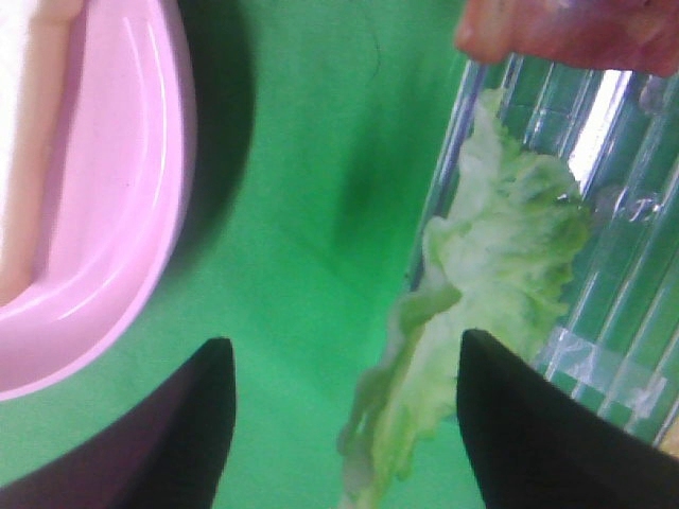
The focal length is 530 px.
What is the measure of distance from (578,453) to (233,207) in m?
0.130

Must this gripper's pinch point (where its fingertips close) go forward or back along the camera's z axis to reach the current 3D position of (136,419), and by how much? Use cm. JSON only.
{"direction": "back", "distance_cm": 3.7}

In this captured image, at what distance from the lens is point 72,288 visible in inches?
7.38

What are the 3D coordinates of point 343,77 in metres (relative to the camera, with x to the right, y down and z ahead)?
(0.001, -0.047, 0.157)

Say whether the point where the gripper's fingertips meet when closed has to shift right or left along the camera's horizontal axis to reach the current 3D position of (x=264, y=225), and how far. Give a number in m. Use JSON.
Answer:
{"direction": "left", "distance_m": 0.025}

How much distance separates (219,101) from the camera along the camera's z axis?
0.164m

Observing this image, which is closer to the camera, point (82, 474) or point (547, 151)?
point (82, 474)

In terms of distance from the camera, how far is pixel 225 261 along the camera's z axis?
0.605 feet

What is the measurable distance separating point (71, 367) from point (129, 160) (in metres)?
0.069

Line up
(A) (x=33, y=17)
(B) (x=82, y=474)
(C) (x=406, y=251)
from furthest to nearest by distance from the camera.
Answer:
1. (C) (x=406, y=251)
2. (A) (x=33, y=17)
3. (B) (x=82, y=474)

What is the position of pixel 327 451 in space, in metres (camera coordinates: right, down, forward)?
(-0.005, 0.085, 0.209)

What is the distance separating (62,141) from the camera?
16.9cm

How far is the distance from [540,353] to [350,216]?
3.14 inches

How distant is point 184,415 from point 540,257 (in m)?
0.124

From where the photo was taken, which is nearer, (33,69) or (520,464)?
(520,464)

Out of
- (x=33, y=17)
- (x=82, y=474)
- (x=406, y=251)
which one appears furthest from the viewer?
(x=406, y=251)

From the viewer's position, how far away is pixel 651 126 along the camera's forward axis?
0.152 m

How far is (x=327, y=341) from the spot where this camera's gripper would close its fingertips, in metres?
0.071

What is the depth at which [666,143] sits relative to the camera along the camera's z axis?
0.153 metres

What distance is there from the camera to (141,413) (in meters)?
0.086

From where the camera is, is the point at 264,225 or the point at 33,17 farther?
the point at 264,225

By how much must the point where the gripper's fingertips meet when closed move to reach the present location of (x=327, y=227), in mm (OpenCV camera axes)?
(-4, -34, 55)

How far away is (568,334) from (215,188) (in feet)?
0.415

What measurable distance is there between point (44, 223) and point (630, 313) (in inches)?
7.63

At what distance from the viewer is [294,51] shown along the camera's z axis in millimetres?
156

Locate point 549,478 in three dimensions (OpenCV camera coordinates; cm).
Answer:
(3.0, 3.5, 7.7)

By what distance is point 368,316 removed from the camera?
0.608 ft
